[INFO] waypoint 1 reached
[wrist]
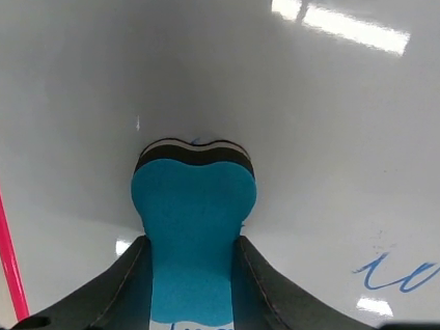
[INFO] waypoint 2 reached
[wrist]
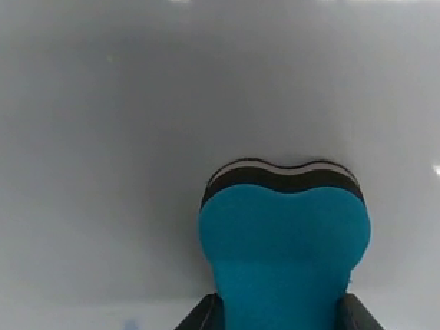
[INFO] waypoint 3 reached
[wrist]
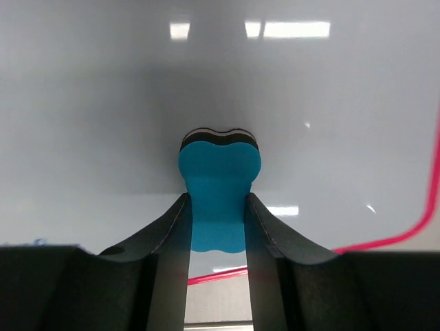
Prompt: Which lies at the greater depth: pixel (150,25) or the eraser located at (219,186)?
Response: The eraser located at (219,186)

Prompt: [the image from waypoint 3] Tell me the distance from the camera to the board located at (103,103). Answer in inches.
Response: 5.2 inches

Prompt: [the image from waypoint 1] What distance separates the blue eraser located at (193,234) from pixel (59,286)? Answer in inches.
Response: 3.0 inches

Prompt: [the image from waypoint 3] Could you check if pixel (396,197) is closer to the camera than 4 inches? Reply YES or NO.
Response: NO

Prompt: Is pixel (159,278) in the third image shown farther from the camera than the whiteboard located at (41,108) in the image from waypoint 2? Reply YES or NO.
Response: NO

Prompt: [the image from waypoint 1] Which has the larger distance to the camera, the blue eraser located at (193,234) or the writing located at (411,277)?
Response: The writing

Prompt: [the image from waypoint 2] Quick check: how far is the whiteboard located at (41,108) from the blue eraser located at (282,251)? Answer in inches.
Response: 2.6 inches

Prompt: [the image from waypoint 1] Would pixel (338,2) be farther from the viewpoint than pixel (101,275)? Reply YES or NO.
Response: YES

